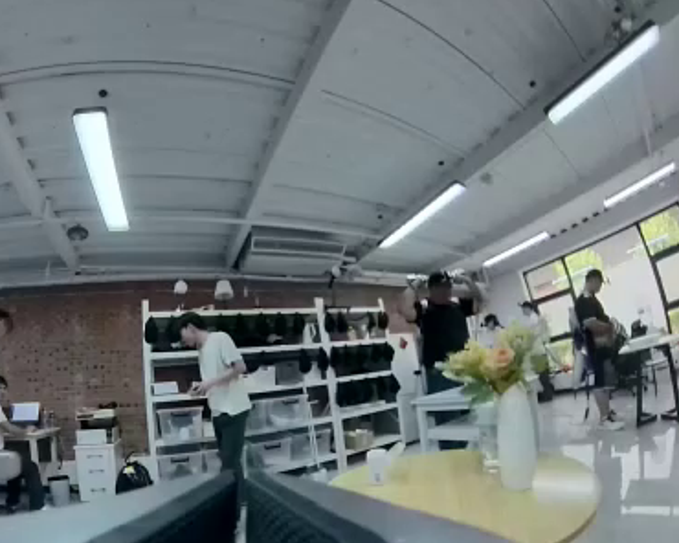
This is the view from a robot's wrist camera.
Q: Estimate the camera's range to the table located at column 481, row 503. No need to be exact.
A: 41 centimetres
Q: Going by depth from the camera, is the spot at pixel column 246, row 349 the nearer one relative to the container located at column 377, row 461?
A: nope
Q: How far into the scene is the spot at pixel column 250, row 421, counting from the camera? No need to be exact.
A: 226 centimetres
